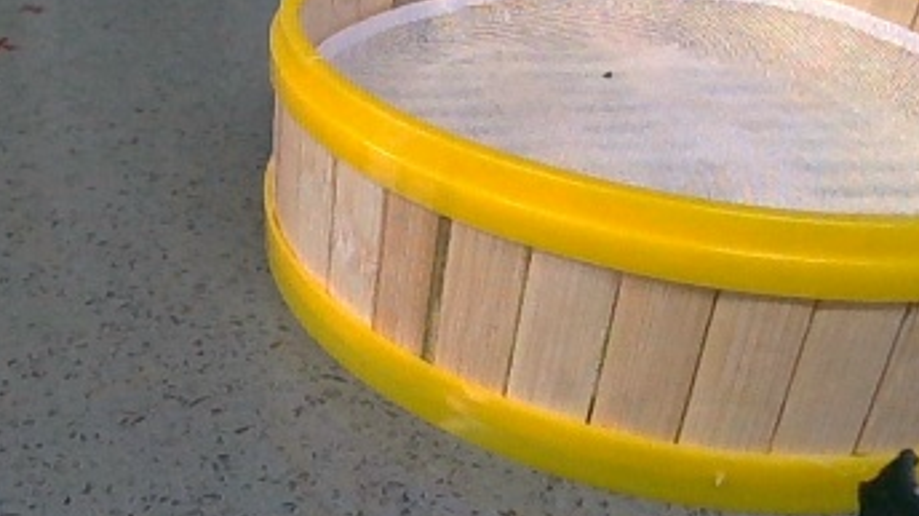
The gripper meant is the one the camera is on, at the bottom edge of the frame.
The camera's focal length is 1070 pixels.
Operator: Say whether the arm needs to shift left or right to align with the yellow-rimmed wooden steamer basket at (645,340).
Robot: right
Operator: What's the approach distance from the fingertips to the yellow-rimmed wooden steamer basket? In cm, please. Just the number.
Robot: 9.2
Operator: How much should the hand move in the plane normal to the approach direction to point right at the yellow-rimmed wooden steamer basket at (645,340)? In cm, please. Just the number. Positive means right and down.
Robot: (5.5, 4.0)
